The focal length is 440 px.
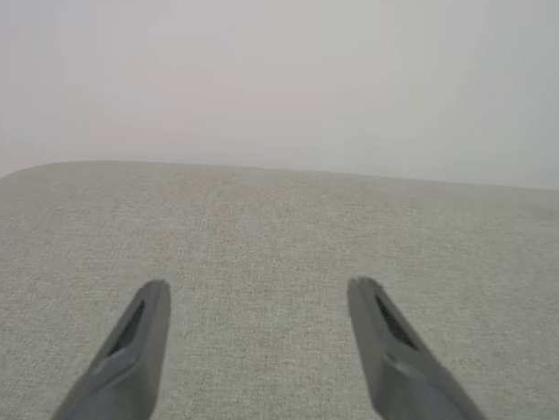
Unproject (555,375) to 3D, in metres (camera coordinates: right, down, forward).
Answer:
(0.161, 0.095, 0.252)

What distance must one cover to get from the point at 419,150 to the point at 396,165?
4.0 centimetres

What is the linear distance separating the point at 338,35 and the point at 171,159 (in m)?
0.305

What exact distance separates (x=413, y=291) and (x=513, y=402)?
0.310 feet

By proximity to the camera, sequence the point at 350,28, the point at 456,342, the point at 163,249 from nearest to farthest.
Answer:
the point at 456,342 → the point at 163,249 → the point at 350,28

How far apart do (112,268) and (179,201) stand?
119 millimetres

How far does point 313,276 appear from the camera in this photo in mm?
318

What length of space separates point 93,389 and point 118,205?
0.361 meters

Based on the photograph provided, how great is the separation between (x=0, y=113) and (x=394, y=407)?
785mm

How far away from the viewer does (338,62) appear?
0.643m

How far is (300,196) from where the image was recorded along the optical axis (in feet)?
1.455

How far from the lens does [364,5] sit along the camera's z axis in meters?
0.605

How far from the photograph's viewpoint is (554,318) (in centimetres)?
29.4

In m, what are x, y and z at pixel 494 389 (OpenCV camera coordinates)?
(0.120, 0.100, 0.241)

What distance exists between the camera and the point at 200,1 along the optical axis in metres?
0.605

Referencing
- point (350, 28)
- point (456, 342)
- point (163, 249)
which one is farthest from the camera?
point (350, 28)

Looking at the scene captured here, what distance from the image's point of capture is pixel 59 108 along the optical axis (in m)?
0.683

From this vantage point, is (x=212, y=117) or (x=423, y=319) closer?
(x=423, y=319)

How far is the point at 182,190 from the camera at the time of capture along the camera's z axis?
44.7 cm

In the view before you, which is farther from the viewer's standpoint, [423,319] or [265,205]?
[265,205]

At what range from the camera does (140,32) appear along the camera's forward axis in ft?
2.062

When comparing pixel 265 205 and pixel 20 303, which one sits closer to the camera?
pixel 20 303

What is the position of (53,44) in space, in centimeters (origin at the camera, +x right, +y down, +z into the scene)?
(-31.6, -23.3, 63.9)
